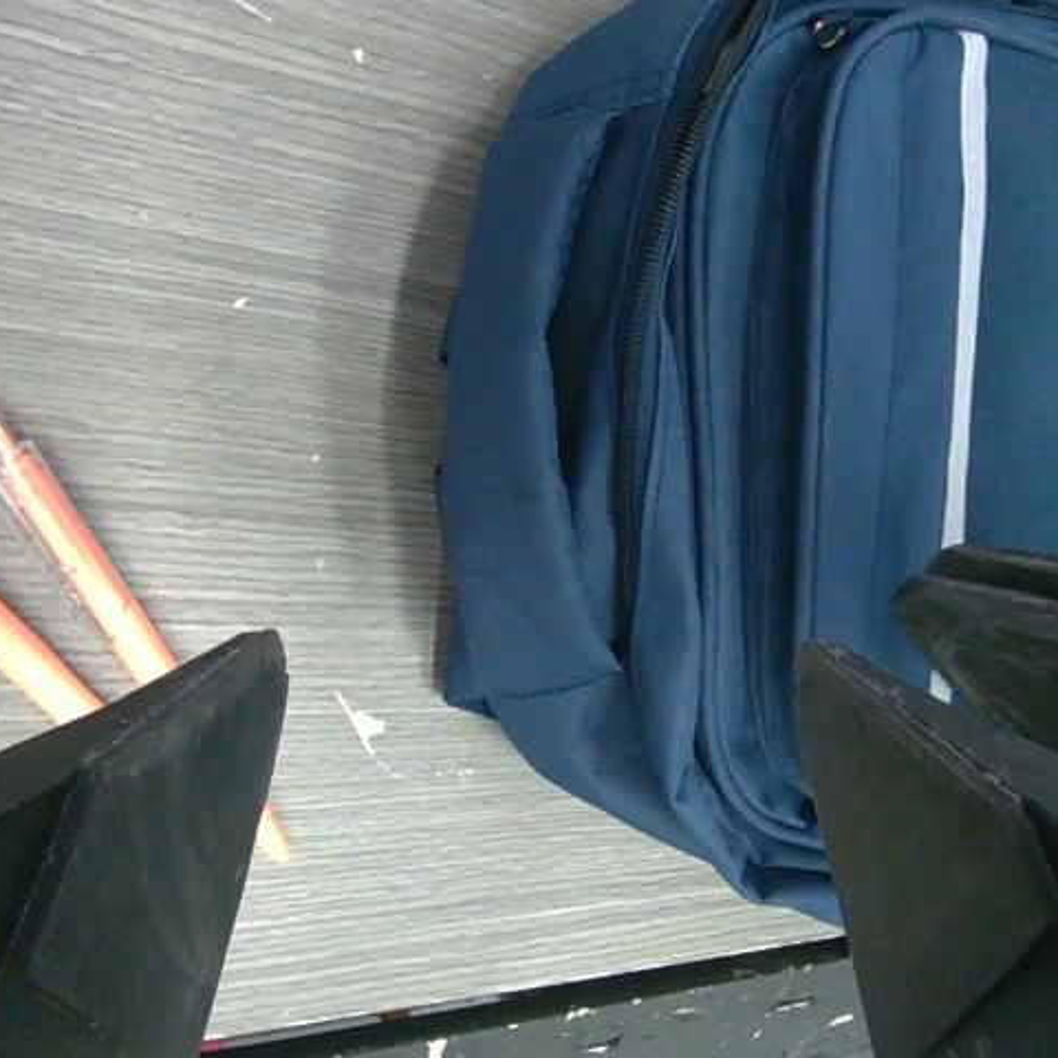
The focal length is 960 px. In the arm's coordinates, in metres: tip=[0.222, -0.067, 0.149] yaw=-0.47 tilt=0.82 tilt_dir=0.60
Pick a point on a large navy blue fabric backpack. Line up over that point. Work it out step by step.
Large navy blue fabric backpack: pixel (946, 274)
Where the gripper would land: (317, 522)
Offset right in the image ≈ 0.174 m
Offset up in the image ≈ 0.070 m
Image right, in the arm's axes = (cos(yaw), sin(yaw)) = (cos(-0.47), sin(-0.47)) = (0.892, -0.453)
Image up, in the arm's axes = (-sin(yaw), cos(yaw)) = (0.453, 0.892)
Move = offset right * image right + offset up * image up = 0.174 * (0.892, -0.453) + 0.070 * (0.453, 0.892) = (0.187, -0.016) m
Target = tip + move = (0.222, -0.067) + (0.187, -0.016) = (0.409, -0.083) m
Distance to move = sqrt(0.187^2 + (-0.016)^2) = 0.188 m
Already lined up (within 0.02 m)? 0.188 >= 0.02, so no
